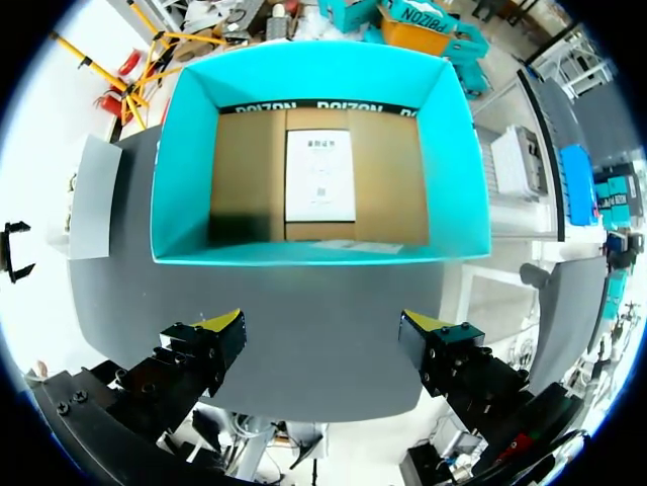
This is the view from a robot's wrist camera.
> width check, the white label at pixel <319, 182> vs 9 cm: is it wider
(a) No
(b) Yes
b
> how far is it the white label at pixel <319, 182> to the teal shoebox at pixel <315, 75>
(a) 26.3 cm
(b) 8.7 cm
(c) 12.6 cm
(d) 18.2 cm
d
